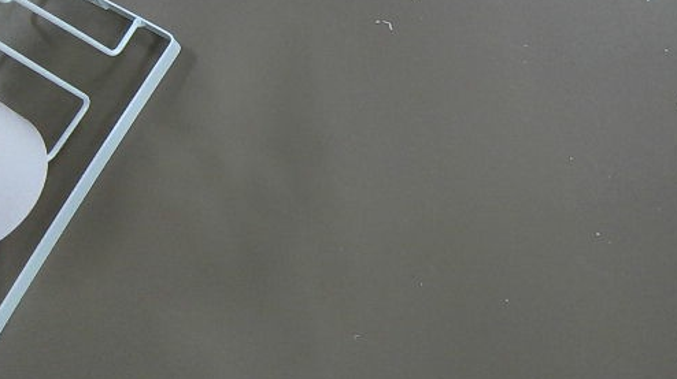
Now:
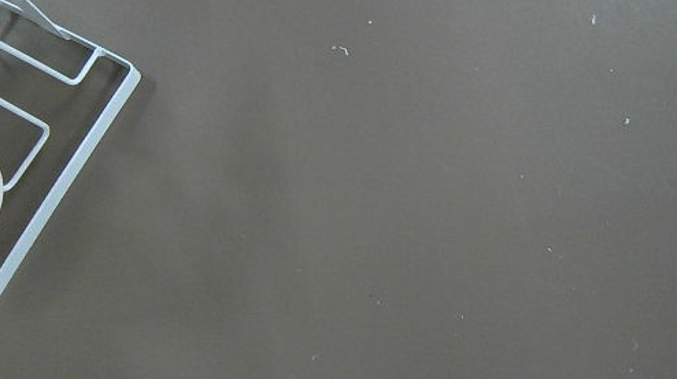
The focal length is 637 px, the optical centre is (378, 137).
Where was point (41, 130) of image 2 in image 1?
[81, 100]
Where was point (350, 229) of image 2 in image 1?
[392, 208]
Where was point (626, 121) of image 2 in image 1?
out of view
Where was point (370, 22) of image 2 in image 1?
out of view
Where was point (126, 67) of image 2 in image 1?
[166, 38]
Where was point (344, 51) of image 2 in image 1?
[388, 25]
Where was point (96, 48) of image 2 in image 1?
[135, 18]
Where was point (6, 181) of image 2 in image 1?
[49, 149]
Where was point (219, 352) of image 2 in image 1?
[260, 329]
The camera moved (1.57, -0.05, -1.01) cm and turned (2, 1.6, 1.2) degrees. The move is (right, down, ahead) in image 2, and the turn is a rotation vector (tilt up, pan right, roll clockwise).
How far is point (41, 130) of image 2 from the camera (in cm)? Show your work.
Same point in image 1: (81, 100)
Lens distortion: small
Without the rotation = (81, 100) rotated by (-2, -1.6, -1.2) degrees = (59, 128)
Parallax in x = 59 - 41 = 18 px
Pixels from centre = 59 - 378 = -319 px
Depth = (focal length * move right - pixels from centre * move ahead) / parallax = (637 * 1.57 - (-319) * (-1.01)) / 18 = (1000.09 - 322.19) / 18 = 677.9 / 18 = 37.7 cm
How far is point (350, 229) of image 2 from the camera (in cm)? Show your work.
Same point in image 1: (392, 208)
Lens distortion: small
Without the rotation = (392, 208) rotated by (-2, -1.6, -1.2) degrees = (376, 230)
Parallax in x = 376 - 350 = 26 px
Pixels from centre = 376 - 378 = -2 px
Depth = (focal length * move right - pixels from centre * move ahead) / parallax = (637 * 1.57 - (-2) * (-1.01)) / 26 = (1000.09 - 2.02) / 26 = 998.07 / 26 = 38.4 cm
